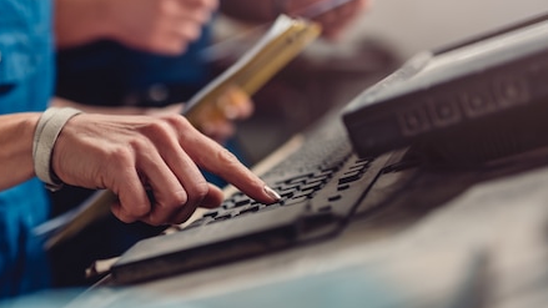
Prompt: Depth reading at the clipboard at (200,105)? (in m) Format: JSON
Response: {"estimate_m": 1.24}

Prompt: Which is bigger, the white wristband at (48,142) or the clipboard at (200,105)? Format: JSON
Response: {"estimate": "clipboard"}

Prompt: How far into the scene is the white wristband at (48,142), counting from the camera? (in m) Format: JSON
Response: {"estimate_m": 0.98}

